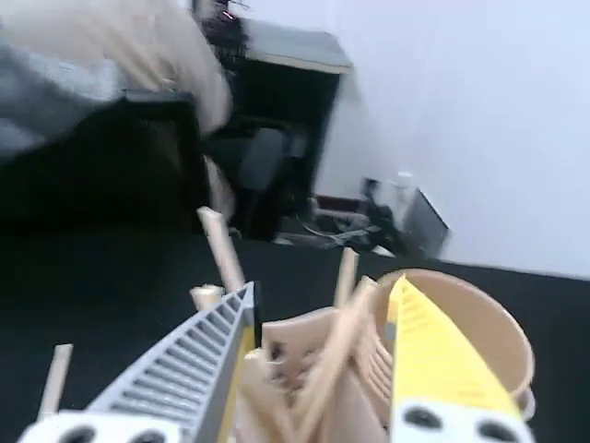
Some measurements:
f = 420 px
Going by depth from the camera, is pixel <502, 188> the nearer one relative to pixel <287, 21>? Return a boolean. True
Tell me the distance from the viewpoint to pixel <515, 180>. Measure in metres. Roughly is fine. The estimated depth of pixel <515, 180> from the camera is 1.00 metres.
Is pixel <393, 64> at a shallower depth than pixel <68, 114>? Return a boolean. False
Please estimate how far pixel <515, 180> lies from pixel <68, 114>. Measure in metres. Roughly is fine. The 3D distance between pixel <515, 180> and pixel <68, 114> comes to 0.97 metres.
